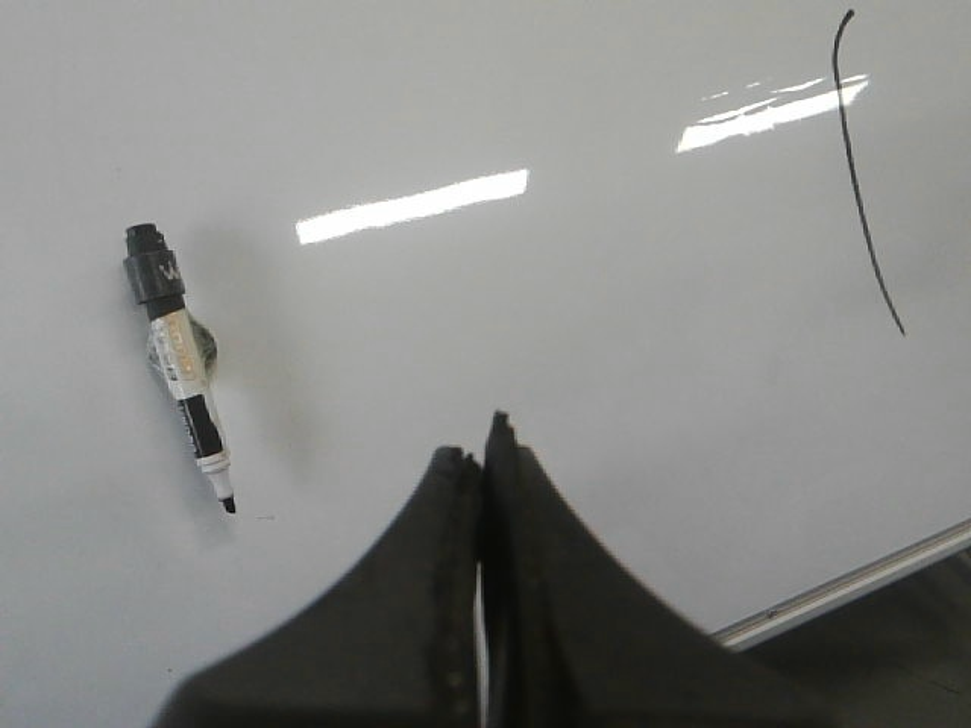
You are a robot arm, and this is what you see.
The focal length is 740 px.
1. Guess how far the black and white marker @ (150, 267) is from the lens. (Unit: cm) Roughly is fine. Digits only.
33
